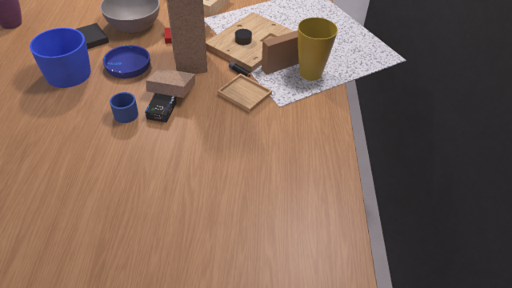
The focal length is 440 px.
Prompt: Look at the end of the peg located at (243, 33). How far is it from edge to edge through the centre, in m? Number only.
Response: 0.047

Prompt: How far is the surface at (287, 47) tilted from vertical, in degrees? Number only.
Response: 0

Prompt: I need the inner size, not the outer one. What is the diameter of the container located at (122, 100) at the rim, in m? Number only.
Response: 0.049

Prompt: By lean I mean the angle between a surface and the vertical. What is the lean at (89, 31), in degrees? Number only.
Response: 90

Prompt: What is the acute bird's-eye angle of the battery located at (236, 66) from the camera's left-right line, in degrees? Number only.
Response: 41

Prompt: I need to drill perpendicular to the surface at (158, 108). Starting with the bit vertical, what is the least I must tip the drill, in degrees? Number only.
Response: 0

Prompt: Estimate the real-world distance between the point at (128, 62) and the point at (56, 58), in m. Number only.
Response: 0.188

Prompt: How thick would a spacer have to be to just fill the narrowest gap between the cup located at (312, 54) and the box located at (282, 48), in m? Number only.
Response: 0.007

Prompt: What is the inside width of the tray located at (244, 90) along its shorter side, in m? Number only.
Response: 0.080

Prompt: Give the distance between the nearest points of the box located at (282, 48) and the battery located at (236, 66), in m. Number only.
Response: 0.035

